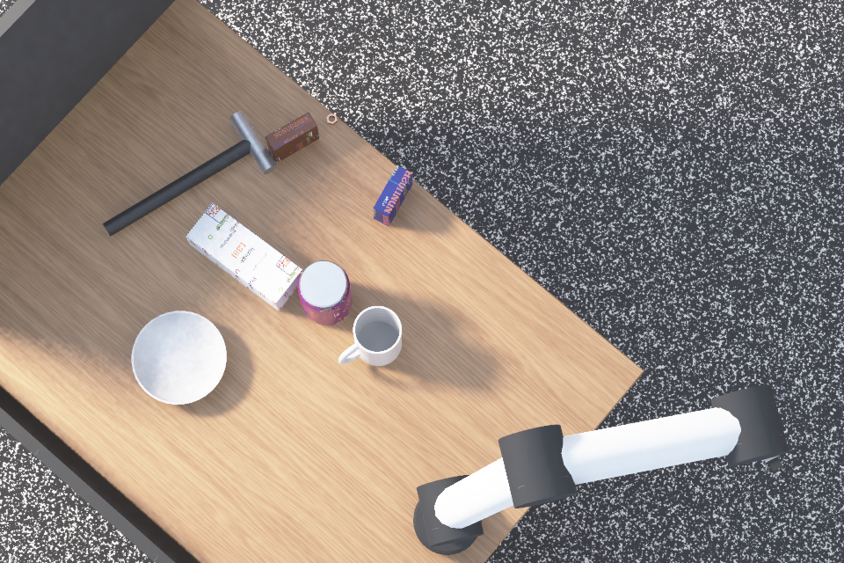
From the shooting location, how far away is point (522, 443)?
7.102ft

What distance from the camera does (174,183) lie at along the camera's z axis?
283.4 cm

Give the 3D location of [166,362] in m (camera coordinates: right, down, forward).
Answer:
(-0.410, 0.131, 2.790)

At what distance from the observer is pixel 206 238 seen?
277.5 centimetres

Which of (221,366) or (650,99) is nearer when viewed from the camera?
(221,366)

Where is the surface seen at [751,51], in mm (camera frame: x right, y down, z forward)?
(719, -502, 3795)

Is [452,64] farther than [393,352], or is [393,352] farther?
[452,64]

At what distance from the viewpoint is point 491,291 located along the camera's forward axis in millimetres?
2824

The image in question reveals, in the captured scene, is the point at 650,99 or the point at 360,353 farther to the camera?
the point at 650,99

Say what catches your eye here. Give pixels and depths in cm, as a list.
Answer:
- box [393, 195]: 278.5 cm

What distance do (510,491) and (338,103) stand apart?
67.95 inches

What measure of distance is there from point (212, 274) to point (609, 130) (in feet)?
4.039

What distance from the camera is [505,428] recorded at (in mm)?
2776

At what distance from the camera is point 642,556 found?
3.559 metres

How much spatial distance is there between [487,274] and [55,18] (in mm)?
792

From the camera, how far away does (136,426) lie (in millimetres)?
2772

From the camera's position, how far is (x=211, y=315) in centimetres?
281.2

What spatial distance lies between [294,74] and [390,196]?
3.488 ft
